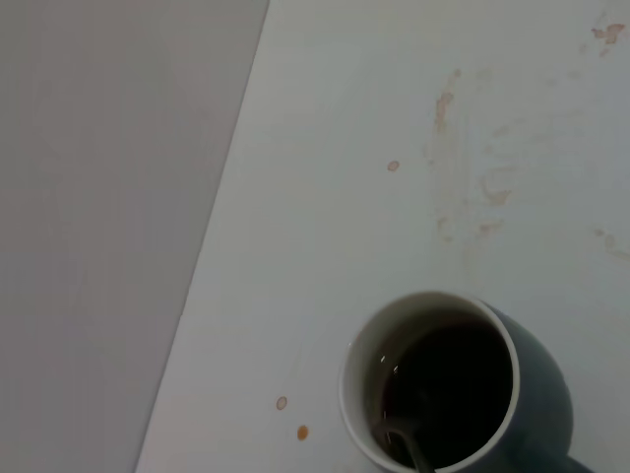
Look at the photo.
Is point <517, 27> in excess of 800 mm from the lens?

No.

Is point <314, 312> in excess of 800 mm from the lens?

No.

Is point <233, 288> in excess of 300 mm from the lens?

Yes.

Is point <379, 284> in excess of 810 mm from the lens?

No.

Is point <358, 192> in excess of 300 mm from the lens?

Yes.

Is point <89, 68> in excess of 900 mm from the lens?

No.

